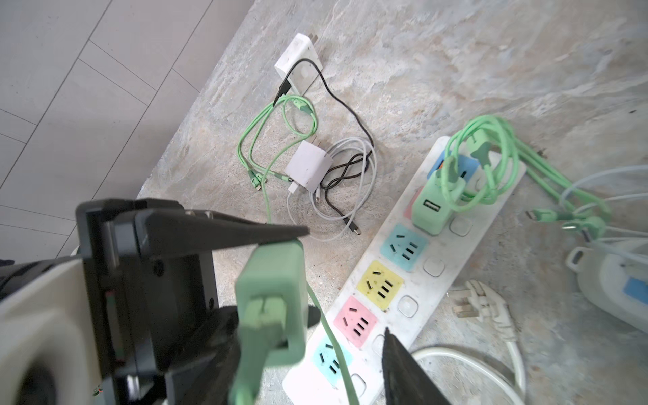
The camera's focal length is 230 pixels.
Q: Left or right: in which direction does the green charger plug @ (430, 210) need to move to be horizontally centred, with the camera kept still?
A: Left
Q: Straight-line from the fingertips, is the white power strip @ (410, 265) further than 30 centimetres away?
A: No
